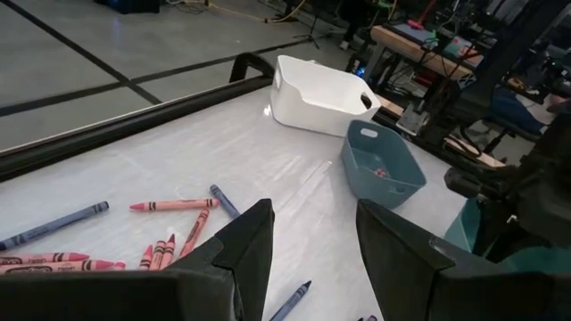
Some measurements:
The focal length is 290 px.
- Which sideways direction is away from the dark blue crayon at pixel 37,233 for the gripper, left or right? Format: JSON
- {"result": "right"}
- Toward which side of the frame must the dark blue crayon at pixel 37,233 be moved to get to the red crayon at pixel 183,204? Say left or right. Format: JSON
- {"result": "right"}
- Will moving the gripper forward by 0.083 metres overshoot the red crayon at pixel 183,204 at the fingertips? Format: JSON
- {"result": false}
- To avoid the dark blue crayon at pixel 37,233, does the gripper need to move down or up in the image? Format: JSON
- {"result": "up"}
